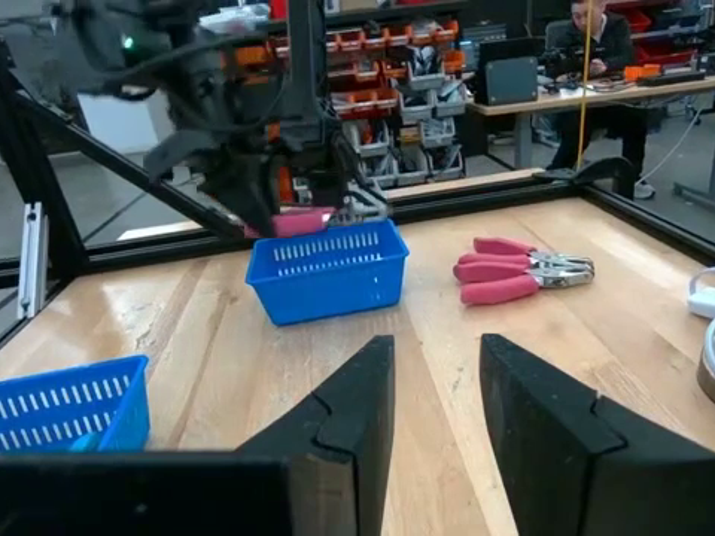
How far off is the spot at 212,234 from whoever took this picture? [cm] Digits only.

69.8

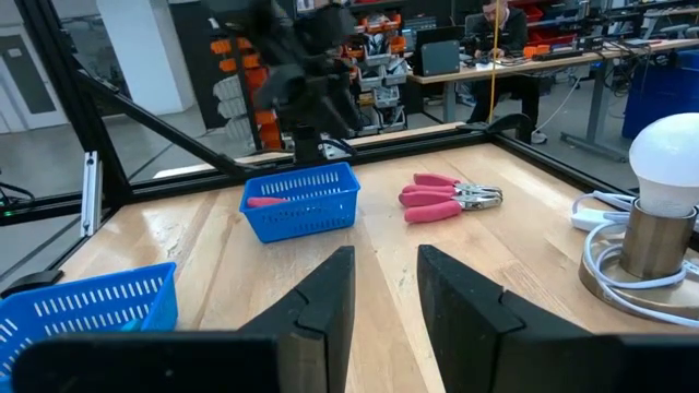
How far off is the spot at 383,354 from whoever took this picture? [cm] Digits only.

28.2

